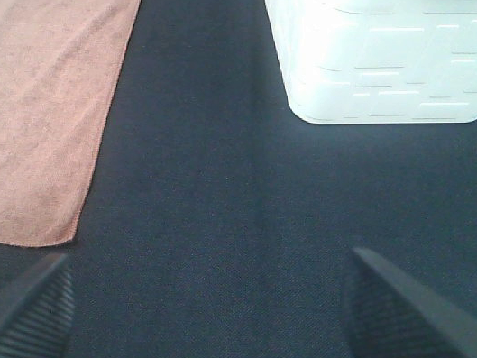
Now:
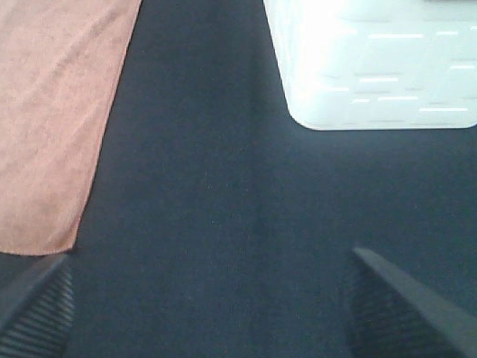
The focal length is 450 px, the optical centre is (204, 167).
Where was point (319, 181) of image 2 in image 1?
[320, 175]
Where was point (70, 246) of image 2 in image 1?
[70, 238]
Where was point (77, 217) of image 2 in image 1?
[77, 210]
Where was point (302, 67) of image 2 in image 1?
[303, 60]
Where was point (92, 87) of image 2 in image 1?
[92, 81]
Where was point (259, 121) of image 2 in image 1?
[259, 115]
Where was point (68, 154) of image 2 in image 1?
[68, 147]
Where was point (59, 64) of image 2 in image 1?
[59, 58]
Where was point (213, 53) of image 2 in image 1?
[213, 48]
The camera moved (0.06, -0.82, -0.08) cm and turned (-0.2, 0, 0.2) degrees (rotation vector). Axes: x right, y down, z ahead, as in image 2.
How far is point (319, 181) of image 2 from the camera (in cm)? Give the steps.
Match in image 1: (320, 175)
Lens distortion: small
Without the rotation = (320, 175) rotated by (0.2, 0, -0.2) degrees = (320, 173)
Shift in y = 173 − 181 = -8 px, too small to triangulate
Depth by eye ≈ 43.6 cm
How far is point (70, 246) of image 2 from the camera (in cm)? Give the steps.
Match in image 1: (70, 238)
Lens distortion: small
Without the rotation = (70, 238) rotated by (0.2, 0, -0.2) degrees = (70, 237)
Shift in y = 237 − 246 = -9 px, too small to triangulate
Depth by eye ≈ 38.8 cm
